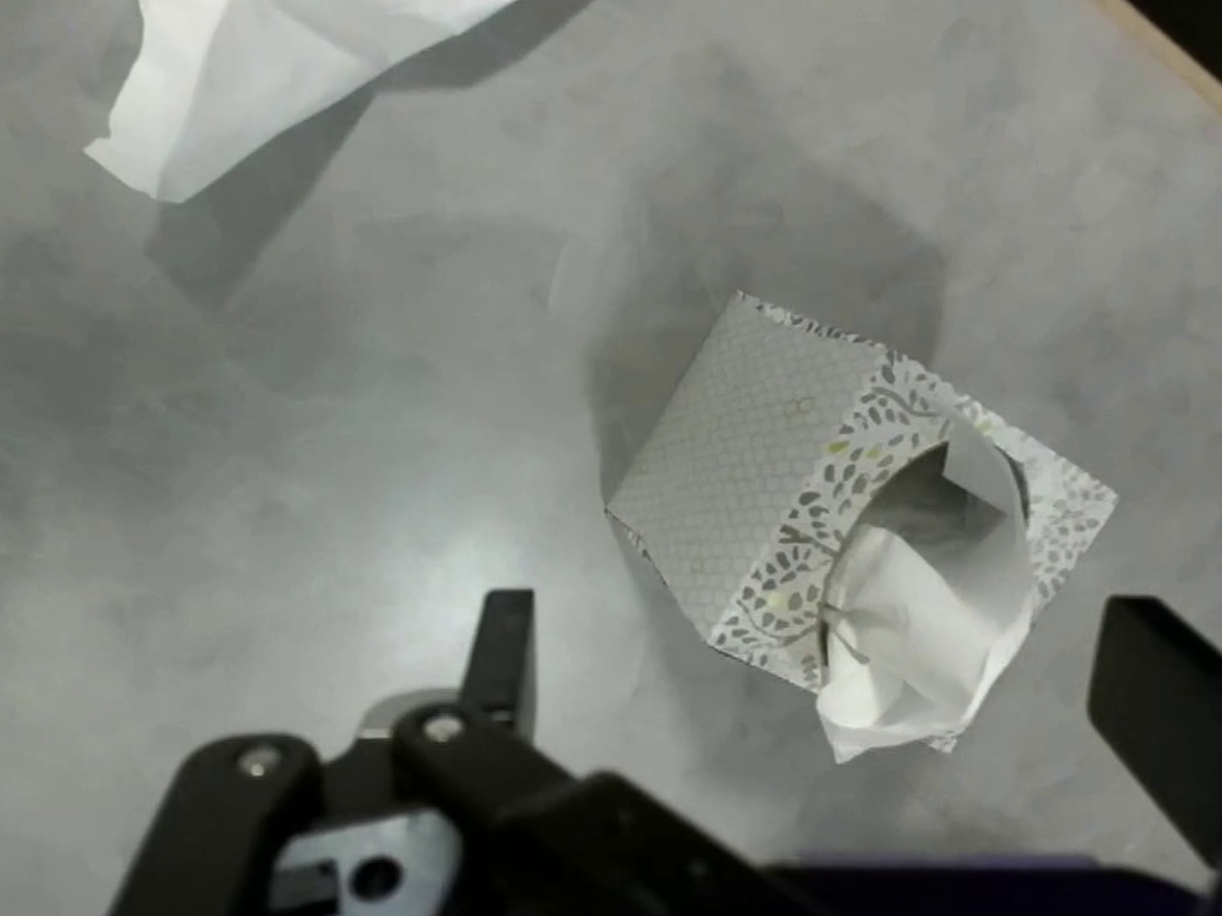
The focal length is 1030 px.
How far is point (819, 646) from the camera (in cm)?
34.0
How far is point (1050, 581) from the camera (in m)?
0.360
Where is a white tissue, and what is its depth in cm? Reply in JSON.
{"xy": [928, 589], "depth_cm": 30.3}
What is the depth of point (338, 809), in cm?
10.9
